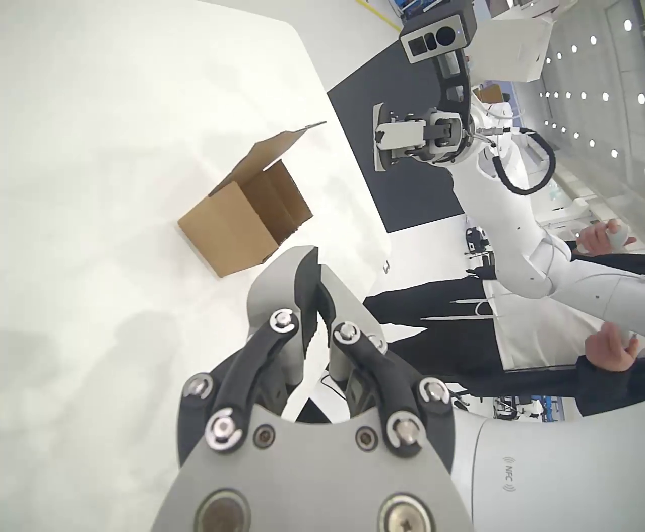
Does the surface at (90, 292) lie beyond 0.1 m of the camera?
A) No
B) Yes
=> B)
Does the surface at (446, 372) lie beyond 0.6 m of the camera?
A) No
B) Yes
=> B)
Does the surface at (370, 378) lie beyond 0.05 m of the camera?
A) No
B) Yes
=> B)
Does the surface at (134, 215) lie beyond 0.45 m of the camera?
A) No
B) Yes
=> A)
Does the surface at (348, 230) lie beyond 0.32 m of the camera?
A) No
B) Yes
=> B)
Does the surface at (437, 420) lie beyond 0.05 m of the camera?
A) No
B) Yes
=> B)
